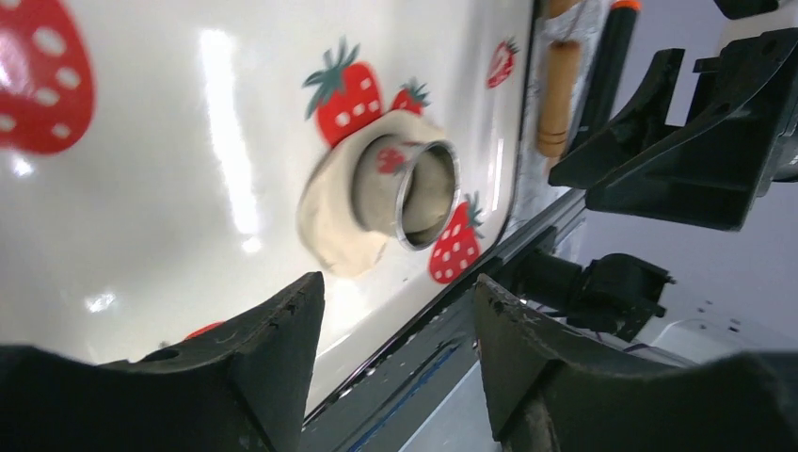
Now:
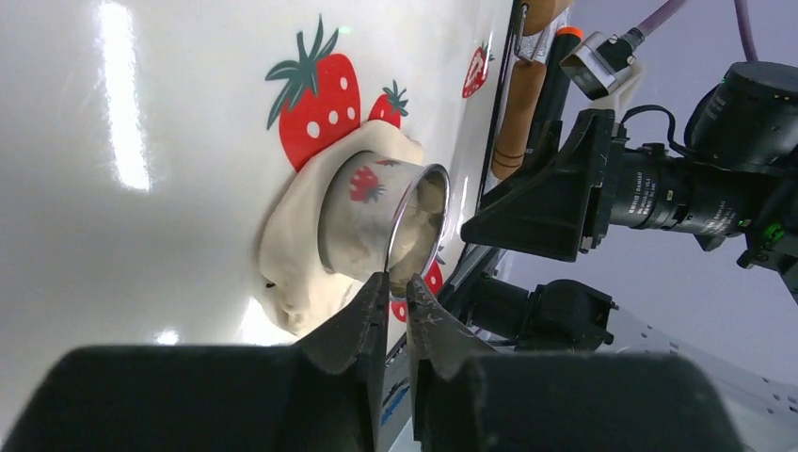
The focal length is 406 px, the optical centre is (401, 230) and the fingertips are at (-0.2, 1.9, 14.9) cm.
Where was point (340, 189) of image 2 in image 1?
[368, 164]
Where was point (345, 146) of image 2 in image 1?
[370, 131]
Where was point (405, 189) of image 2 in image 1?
[408, 160]
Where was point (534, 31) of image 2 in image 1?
[562, 11]
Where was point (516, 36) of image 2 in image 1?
[542, 22]
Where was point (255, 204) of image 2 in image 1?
[300, 175]
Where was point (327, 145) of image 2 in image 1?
[354, 131]
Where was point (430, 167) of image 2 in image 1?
[431, 143]
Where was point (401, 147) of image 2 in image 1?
[422, 131]
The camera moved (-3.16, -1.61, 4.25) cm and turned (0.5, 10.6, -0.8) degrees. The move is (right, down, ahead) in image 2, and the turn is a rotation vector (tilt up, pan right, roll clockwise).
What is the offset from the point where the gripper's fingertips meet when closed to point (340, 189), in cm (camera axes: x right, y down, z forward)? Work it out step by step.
Match in image 1: (368, 164)
Lens distortion: small
With the camera's turn undone = (368, 164) rotated by (-0.5, -10.6, 0.8) degrees = (291, 165)
Disparity in x = 291 - 340 = -49 px
Pixels from centre = 291 - 401 = -110 px
Depth = (focal length * move right - pixels from centre * move ahead) / disparity = (406 * (-3.16) - (-110) * 4.25) / (-49) = (-1282.96 - (-467.5)) / (-49) = -815.46 / (-49) = 16.6 cm
Right of the camera = (x - centre x) * depth / focal length = (340 - 401) * 16.6 / 406 = -2.5 cm
Down from the camera = (y - centre y) * depth / focal length = (189 - 230) * 16.6 / 406 = -1.7 cm
From the fingertips = (right, down, depth) - fingertips = (-2.5, -1.7, 16.6) - (-0.2, 1.9, 14.9) = (-2.3, -3.6, 1.7) cm
Is that point where the fingertips would close? no
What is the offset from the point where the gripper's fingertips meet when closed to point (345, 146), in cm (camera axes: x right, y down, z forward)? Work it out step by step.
Match in image 1: (370, 131)
Lens distortion: small
With the camera's turn undone = (370, 131) rotated by (-0.5, -10.6, 0.8) degrees = (294, 131)
Disparity in x = 294 - 345 = -51 px
Pixels from centre = 294 - 401 = -107 px
Depth = (focal length * move right - pixels from centre * move ahead) / disparity = (406 * (-3.16) - (-107) * 4.25) / (-51) = (-1282.96 - (-454.75)) / (-51) = -828.21 / (-51) = 16.2 cm
Right of the camera = (x - centre x) * depth / focal length = (345 - 401) * 16.2 / 406 = -2.2 cm
Down from the camera = (y - centre y) * depth / focal length = (146 - 230) * 16.2 / 406 = -3.4 cm
From the fingertips = (right, down, depth) - fingertips = (-2.2, -3.4, 16.2) - (-0.2, 1.9, 14.9) = (-2.0, -5.3, 1.3) cm
Is that point where the fingertips would close? no
